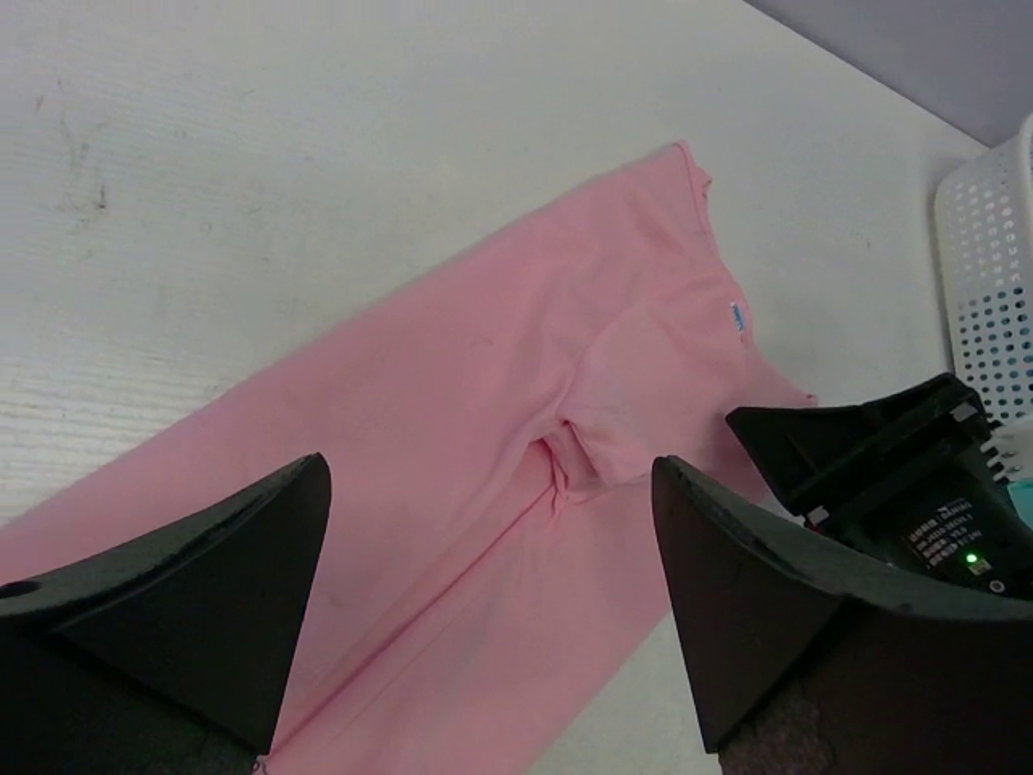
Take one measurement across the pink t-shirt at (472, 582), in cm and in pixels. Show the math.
Real size ~ 23.4 cm
Endpoints: (327, 334), (560, 731)
Size in pixels = sqrt((560 - 327)**2 + (731 - 334)**2) = 460 px
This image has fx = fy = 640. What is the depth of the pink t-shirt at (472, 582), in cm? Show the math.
Depth = focal length * real size / size in pixels = 640 * 23.4 / 460 = 32.6 cm
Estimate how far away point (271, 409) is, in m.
0.28
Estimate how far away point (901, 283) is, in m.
0.56
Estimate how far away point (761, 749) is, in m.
0.09
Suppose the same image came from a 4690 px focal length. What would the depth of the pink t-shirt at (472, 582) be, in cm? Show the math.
Depth = focal length * real size / size in pixels = 4690 * 23.4 / 460 = 238.6 cm
